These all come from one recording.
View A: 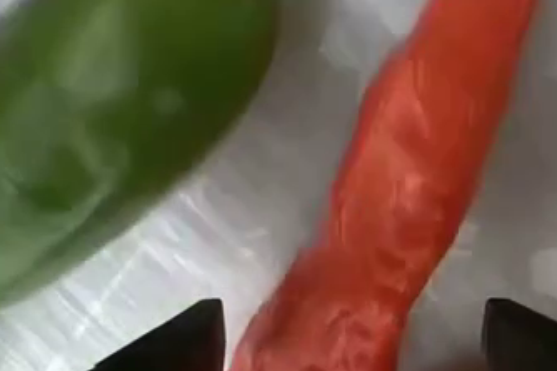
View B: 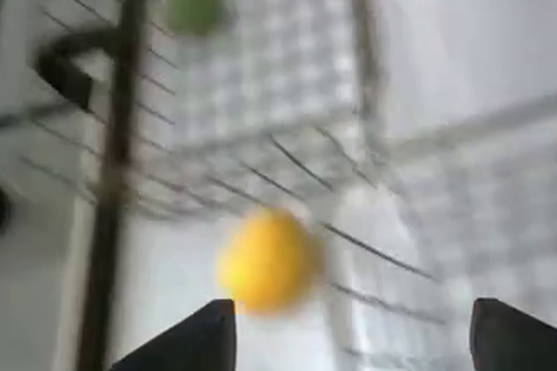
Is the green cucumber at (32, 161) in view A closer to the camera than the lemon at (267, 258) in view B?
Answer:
yes
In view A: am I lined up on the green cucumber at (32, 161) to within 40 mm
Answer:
no
